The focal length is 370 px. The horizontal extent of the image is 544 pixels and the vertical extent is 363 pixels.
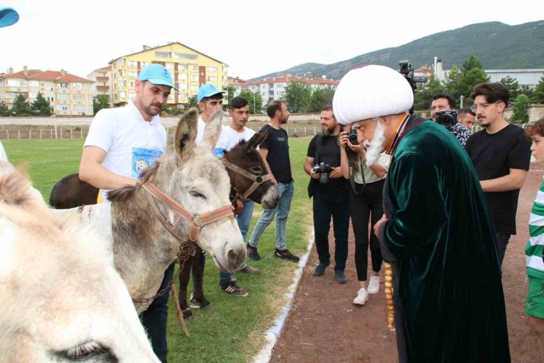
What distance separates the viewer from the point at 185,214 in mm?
2709

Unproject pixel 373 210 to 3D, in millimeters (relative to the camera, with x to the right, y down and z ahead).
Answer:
(1502, 432, 5492)

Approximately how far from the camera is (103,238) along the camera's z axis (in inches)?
49.6

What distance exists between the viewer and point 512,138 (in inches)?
173

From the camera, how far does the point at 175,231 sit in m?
2.69

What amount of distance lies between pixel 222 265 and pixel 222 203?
47 cm

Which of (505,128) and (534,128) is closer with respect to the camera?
(534,128)

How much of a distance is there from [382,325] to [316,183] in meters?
2.58

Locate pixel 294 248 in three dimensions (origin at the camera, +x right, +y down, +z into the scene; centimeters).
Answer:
(47, 139, 768)

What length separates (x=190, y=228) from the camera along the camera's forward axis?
2.70 meters

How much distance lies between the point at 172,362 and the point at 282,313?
1599 mm

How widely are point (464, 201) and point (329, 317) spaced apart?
3386mm

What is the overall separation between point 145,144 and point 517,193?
4319 millimetres

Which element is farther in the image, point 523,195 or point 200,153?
point 523,195

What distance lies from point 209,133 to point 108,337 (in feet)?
7.51

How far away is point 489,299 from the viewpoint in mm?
2264

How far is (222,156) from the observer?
225 inches

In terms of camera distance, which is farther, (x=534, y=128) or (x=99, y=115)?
(x=534, y=128)

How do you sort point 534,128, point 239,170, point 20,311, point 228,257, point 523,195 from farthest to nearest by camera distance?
point 523,195
point 239,170
point 534,128
point 228,257
point 20,311

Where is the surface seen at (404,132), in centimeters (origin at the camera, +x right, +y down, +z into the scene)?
(85, -31, 238)

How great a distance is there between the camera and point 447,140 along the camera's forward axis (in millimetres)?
2242

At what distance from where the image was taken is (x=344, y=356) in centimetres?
417

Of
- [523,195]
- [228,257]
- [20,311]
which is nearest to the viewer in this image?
[20,311]
